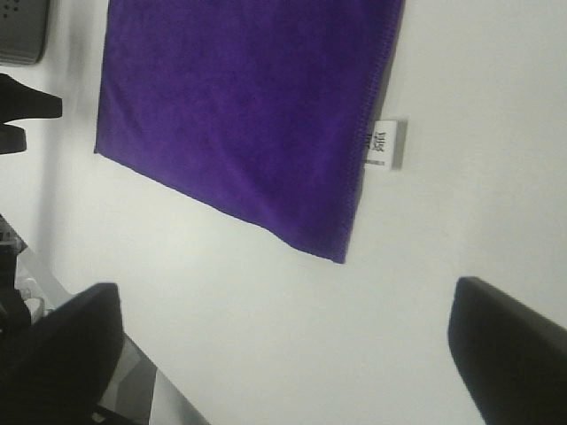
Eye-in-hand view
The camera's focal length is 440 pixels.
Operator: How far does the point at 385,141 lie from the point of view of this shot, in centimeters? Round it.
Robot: I'd estimate 21 centimeters.
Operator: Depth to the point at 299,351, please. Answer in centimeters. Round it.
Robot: Somewhere near 26 centimeters.
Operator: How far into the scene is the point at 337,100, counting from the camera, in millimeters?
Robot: Around 228 millimeters.
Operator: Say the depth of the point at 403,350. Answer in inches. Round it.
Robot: 8 inches.
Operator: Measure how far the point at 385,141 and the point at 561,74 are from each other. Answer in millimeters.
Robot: 74 millimeters
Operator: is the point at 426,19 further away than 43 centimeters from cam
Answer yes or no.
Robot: No
